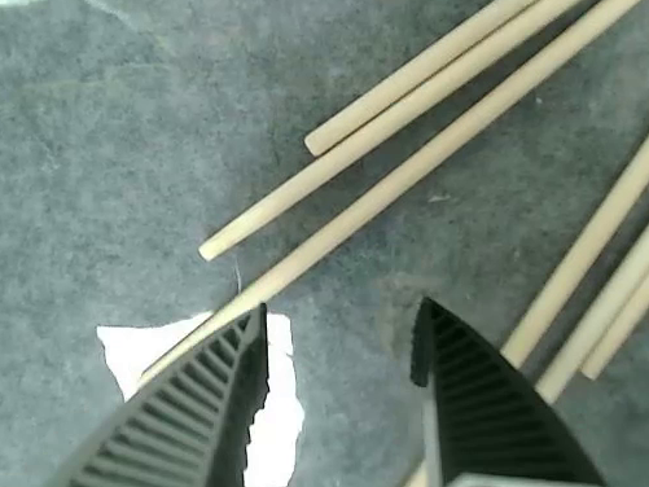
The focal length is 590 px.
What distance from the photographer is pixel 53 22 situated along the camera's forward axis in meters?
0.113

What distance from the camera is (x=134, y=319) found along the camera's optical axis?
0.139m

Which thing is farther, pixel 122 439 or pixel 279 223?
pixel 279 223

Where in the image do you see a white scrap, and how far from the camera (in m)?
[279, 409], 0.150 m

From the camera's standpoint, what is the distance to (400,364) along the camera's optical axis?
14.7cm

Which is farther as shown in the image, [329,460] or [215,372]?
[329,460]

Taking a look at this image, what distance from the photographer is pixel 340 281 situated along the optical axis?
0.138 metres

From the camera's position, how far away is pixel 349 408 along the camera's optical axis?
151 millimetres

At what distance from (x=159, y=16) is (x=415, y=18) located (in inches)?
1.99

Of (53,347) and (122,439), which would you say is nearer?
(122,439)

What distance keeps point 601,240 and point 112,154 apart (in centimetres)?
10.9

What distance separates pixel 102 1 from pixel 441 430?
99 mm

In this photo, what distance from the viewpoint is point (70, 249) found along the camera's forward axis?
0.433 feet

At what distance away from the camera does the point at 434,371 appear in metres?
0.106

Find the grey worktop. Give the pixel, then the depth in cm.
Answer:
(58, 136), 12.2 cm

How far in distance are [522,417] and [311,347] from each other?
6.1cm

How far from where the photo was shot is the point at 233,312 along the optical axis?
138 millimetres

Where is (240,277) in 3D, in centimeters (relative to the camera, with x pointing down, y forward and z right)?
(0.8, 13.6, -1.9)

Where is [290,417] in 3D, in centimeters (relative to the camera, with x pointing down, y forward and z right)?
(4.4, 15.1, -0.9)
